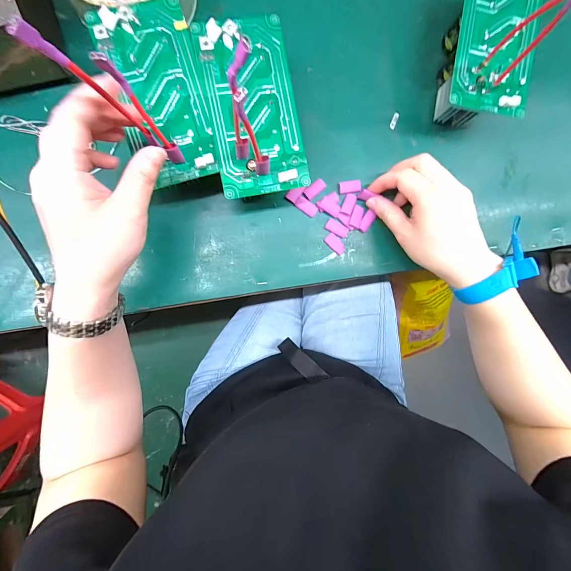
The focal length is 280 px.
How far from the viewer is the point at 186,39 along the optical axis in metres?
0.25

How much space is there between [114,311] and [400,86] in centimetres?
37.5

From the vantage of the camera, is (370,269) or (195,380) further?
(195,380)

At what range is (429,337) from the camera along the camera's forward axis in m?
0.85

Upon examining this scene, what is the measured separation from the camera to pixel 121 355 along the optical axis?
263mm

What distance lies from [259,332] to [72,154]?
0.36m

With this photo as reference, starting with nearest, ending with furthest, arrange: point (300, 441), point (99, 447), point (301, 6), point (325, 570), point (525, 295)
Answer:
point (325, 570) → point (300, 441) → point (99, 447) → point (301, 6) → point (525, 295)

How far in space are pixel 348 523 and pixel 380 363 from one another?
13.34 inches

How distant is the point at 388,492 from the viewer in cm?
17.7

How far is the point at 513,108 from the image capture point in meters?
0.28

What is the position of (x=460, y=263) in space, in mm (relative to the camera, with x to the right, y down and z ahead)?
(162, -20, 262)

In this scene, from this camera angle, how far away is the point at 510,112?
278 mm

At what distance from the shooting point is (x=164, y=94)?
0.807 feet

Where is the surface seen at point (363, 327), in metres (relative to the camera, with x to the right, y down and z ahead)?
(0.130, 0.069, 0.471)

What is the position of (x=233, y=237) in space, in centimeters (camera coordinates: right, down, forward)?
(-5.6, -5.2, 30.8)

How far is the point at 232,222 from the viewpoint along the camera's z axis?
0.31 meters

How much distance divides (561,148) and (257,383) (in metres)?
0.48

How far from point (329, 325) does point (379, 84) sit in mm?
338

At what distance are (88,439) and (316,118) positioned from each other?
0.39 meters

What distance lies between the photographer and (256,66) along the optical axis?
0.25m

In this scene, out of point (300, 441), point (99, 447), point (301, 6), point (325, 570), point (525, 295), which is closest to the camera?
point (325, 570)

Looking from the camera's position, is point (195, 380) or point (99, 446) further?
point (195, 380)

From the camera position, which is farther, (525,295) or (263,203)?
(525,295)
